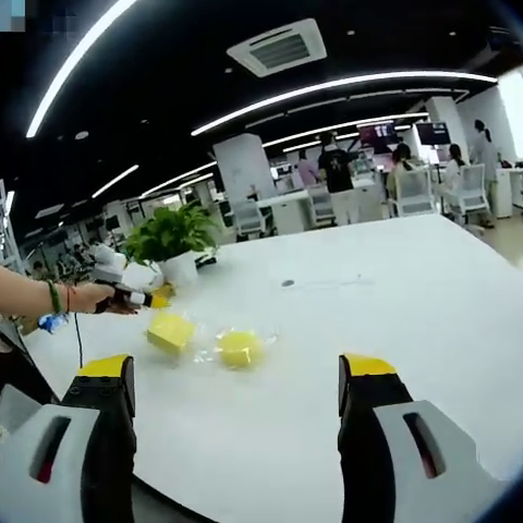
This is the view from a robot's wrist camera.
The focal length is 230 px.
1. Please work out how wide the bagged yellow round block near x=240, y=348 is.
Around 7.7 cm.
2. Depth check: which is nearer the camera, the yellow square silicone block near x=170, y=331 or the bagged yellow round block near x=240, y=348?
The bagged yellow round block.
3. Give the depth of the potted plant relative to the camera.
Around 76.9 cm.
4. What is the true 3D distance from the potted plant near x=167, y=240 to the yellow square silicone block near x=170, y=331?
Around 38.7 cm.
